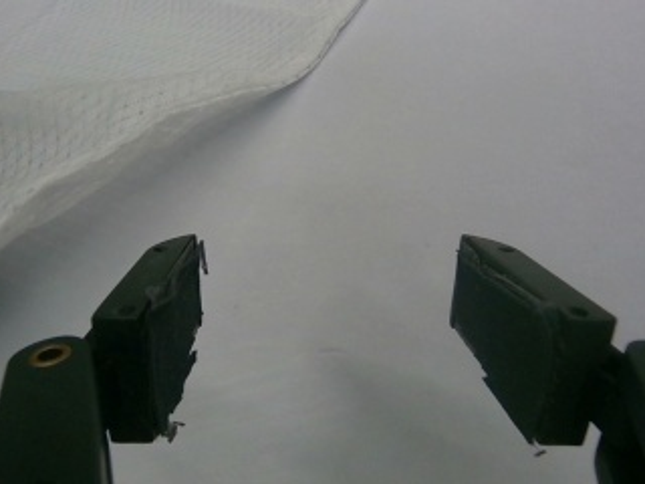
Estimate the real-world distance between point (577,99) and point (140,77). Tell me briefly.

A straight line from point (577,99) to point (140,77) would be 8.7 in long.

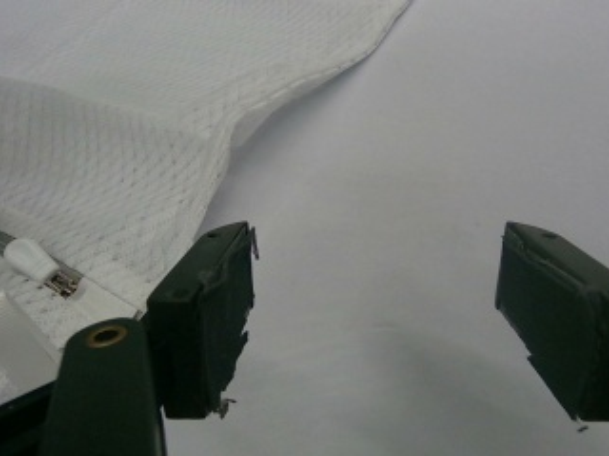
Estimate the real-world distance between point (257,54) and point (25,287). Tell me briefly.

A straight line from point (257,54) to point (25,287) would be 6.4 in long.

